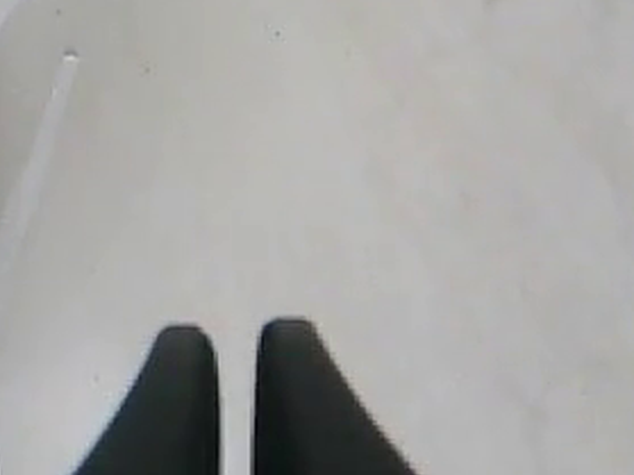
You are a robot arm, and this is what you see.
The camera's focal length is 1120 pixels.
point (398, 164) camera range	293 mm
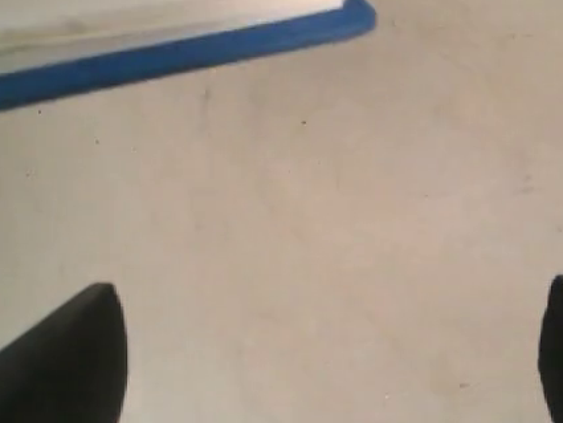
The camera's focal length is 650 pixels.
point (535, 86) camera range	178 mm
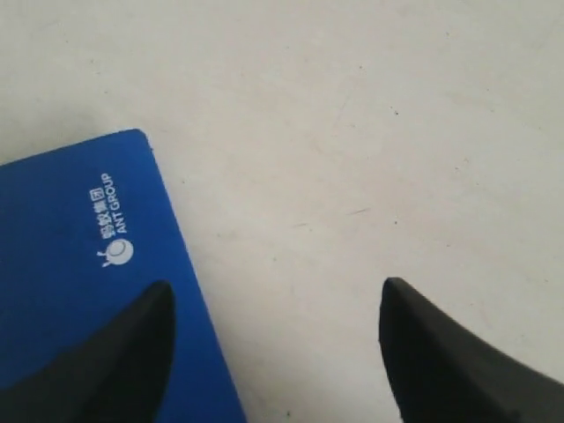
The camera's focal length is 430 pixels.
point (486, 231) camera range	197 mm
